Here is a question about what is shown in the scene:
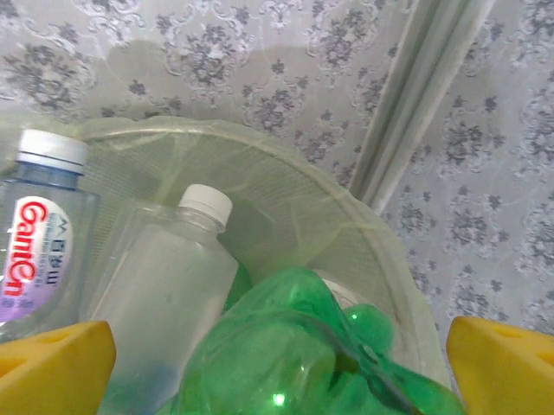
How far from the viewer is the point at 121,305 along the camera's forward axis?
155mm

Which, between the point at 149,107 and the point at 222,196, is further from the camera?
the point at 149,107

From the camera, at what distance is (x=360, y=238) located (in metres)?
0.192

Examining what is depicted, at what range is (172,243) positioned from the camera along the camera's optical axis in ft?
0.554

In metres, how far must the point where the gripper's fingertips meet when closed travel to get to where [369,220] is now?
0.110

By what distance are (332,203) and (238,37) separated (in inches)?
5.93

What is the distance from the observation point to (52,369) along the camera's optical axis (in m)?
0.070

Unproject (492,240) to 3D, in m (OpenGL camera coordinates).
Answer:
(0.195, -0.030, -0.306)

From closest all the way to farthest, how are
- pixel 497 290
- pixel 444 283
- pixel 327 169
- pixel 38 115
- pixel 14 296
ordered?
pixel 14 296, pixel 38 115, pixel 497 290, pixel 444 283, pixel 327 169

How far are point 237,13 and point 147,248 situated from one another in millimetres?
180

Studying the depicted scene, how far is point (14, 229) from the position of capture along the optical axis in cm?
16.1

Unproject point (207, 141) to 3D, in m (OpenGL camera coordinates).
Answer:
(-0.047, 0.045, -0.226)

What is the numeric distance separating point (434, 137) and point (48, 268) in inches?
13.47

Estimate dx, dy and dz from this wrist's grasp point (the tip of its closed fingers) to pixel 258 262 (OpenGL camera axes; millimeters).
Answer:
(-19, -15, -217)

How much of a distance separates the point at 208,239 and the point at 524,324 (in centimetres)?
28.9

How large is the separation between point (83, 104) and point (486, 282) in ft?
1.267

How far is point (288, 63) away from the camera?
0.946 ft

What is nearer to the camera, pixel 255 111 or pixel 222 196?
pixel 222 196

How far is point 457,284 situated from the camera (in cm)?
36.3

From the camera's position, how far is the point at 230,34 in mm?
251

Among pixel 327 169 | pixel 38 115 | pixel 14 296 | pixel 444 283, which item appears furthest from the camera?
pixel 327 169

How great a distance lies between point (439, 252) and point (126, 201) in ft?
1.072

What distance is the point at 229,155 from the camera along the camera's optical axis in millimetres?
232

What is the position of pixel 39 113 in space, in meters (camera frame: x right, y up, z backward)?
(-0.177, 0.070, -0.248)

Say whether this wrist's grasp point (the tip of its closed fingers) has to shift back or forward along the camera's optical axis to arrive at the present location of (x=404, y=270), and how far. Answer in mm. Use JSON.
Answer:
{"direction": "forward", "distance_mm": 78}

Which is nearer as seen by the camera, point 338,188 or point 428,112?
point 338,188

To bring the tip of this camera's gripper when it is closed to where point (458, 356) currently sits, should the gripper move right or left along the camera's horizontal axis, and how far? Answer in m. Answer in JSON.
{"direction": "right", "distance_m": 0.047}
